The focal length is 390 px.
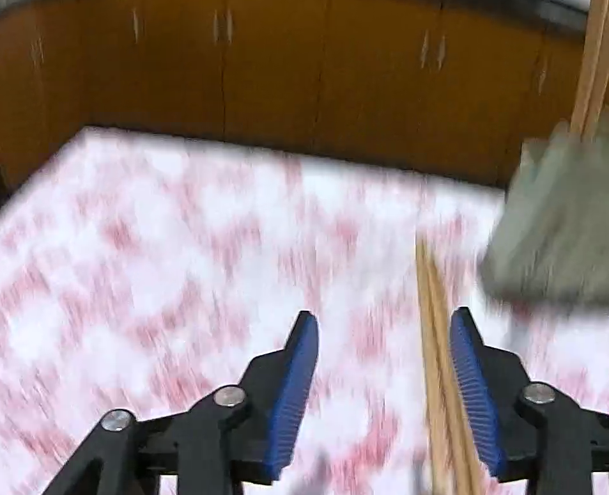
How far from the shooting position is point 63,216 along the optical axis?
0.319 m

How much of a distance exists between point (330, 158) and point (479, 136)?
1.899ft

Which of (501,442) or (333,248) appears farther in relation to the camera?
(333,248)

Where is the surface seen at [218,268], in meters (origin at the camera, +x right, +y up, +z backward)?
(-0.064, -0.016, -0.288)

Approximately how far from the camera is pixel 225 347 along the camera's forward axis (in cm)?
24.0

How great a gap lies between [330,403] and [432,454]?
65 mm

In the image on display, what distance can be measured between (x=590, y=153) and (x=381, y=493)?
211 millimetres

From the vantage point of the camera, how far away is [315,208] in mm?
346

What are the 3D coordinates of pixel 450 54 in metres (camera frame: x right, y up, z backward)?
(0.468, 0.646, -1.137)

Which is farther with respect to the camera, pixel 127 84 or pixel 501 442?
pixel 127 84

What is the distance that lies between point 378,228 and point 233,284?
13.2 cm

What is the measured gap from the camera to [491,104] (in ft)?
3.990

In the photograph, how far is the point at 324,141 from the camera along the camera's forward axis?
1470mm

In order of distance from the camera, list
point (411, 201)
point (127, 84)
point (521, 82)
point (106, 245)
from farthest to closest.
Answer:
point (127, 84)
point (521, 82)
point (411, 201)
point (106, 245)

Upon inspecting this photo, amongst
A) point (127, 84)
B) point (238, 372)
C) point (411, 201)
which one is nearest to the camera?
point (238, 372)

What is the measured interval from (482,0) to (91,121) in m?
1.739

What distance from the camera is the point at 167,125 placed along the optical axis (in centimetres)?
156.7

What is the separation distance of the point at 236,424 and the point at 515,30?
4.560 feet

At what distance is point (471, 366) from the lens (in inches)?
3.31

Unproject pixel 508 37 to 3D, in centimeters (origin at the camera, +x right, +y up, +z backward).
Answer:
(65.1, 70.0, -104.2)

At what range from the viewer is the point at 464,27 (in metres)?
1.065

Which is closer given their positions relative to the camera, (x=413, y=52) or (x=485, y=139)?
(x=413, y=52)

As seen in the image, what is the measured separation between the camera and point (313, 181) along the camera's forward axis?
0.375 m
